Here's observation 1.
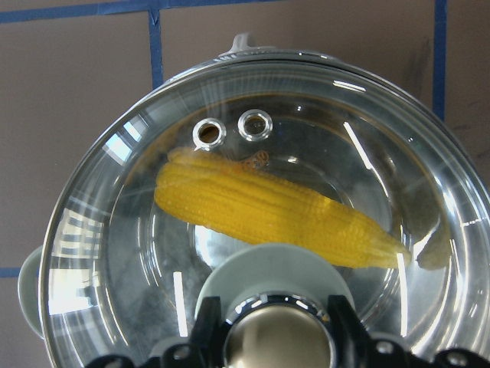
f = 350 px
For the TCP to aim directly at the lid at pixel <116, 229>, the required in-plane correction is 10 centimetres left and 2 centimetres up.
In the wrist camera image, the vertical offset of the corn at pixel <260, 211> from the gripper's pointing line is 4 centimetres up.
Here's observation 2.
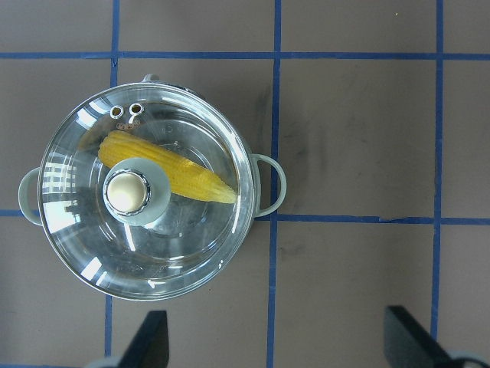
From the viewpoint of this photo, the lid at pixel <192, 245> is 48 centimetres away.
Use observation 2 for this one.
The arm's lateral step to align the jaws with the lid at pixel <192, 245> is 9 centimetres left.
